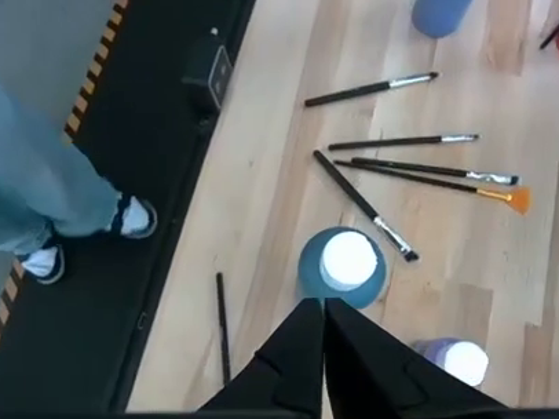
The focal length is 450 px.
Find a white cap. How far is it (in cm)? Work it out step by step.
Position in the image: (347, 255)
Opposite edges: (349, 232), (349, 290)
Span in the image = 290 − 232 = 58 px
Actual span ≈ 2.9 cm
Distance from the camera = focal length × actual span ÷ span in the image = 450 × 2.9 ÷ 58 = 22.5 cm
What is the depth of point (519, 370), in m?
0.37
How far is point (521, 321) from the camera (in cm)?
37.6
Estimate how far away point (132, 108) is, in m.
1.27
